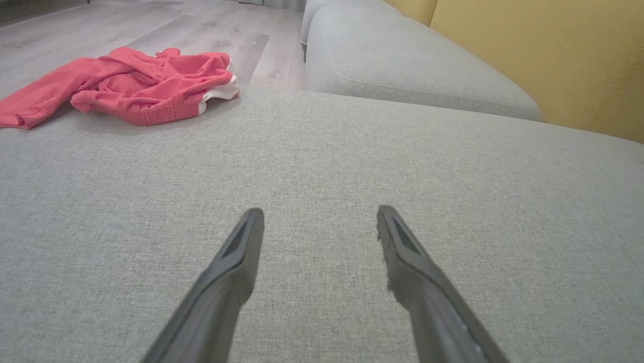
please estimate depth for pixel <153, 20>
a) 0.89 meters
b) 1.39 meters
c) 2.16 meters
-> c) 2.16 meters
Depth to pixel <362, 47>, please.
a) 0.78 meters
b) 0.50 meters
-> a) 0.78 meters
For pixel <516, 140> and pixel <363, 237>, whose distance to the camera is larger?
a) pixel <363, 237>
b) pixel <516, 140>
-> b) pixel <516, 140>
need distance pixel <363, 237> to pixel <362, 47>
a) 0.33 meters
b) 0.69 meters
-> b) 0.69 meters
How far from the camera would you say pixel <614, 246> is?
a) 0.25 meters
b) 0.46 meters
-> a) 0.25 meters
